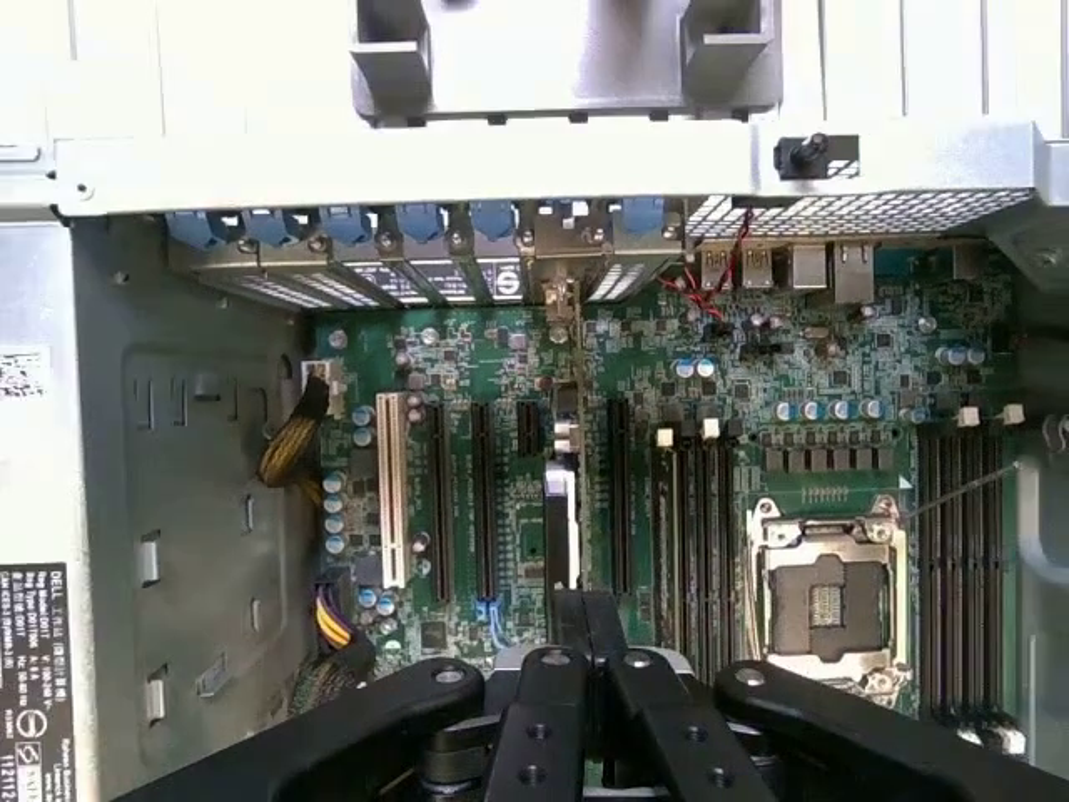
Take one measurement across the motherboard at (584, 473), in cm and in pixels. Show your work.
True size ≈ 31.6 cm
Edges: (321, 465), (1009, 487)
Size in pixels = √((1009 − 321)² + (487 − 465)²) = 688 px
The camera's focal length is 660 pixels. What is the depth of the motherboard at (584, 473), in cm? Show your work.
Depth = focal length × true size ÷ size in pixels = 660 × 31.6 ÷ 688 = 30.3 cm
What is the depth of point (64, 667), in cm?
15.6
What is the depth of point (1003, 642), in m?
0.302
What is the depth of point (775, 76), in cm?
31.5
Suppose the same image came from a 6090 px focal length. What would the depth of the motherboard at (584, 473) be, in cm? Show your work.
Depth = focal length × true size ÷ size in pixels = 6090 × 31.6 ÷ 688 = 279.7 cm
